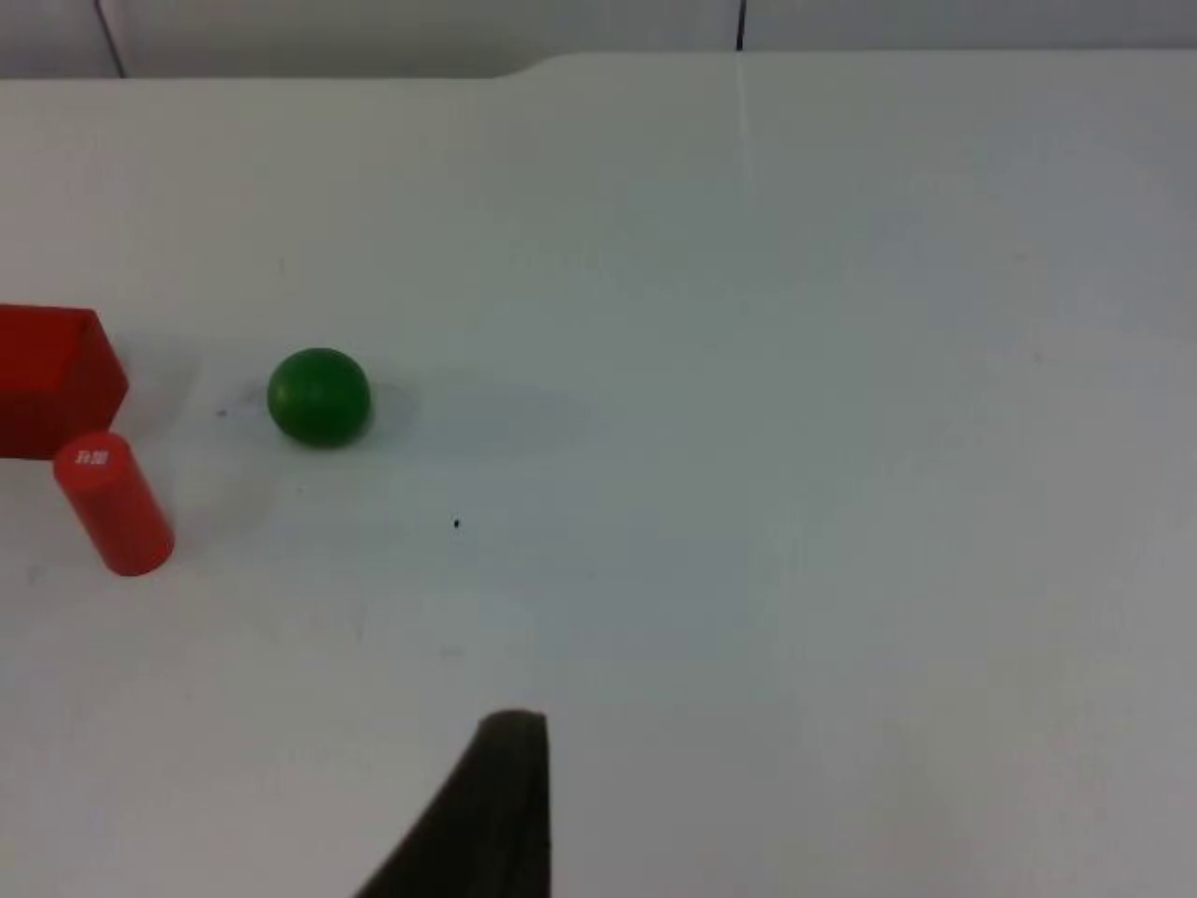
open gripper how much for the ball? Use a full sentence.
To fit around the ball, the fingers should spread 1.8 inches.
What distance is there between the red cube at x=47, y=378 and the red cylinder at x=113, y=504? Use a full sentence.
The actual distance between the red cube and the red cylinder is close to 3.1 inches.
